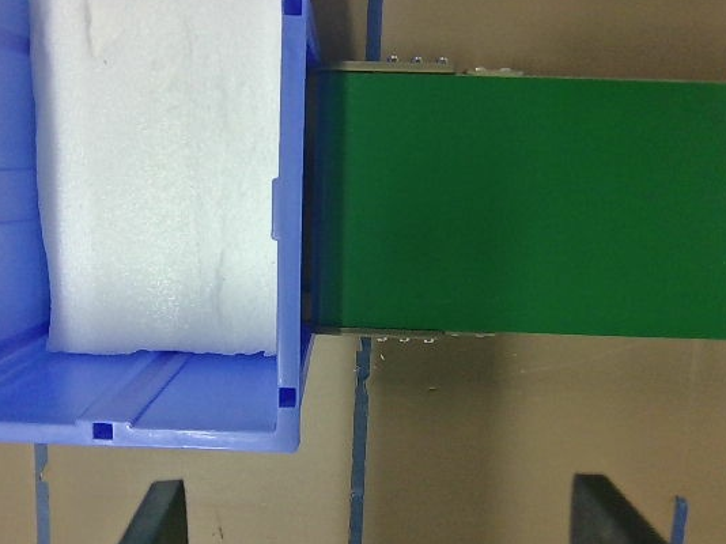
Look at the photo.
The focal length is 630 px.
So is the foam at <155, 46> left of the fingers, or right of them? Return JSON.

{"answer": "left"}

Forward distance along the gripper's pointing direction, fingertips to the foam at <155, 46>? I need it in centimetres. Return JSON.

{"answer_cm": 25.3}

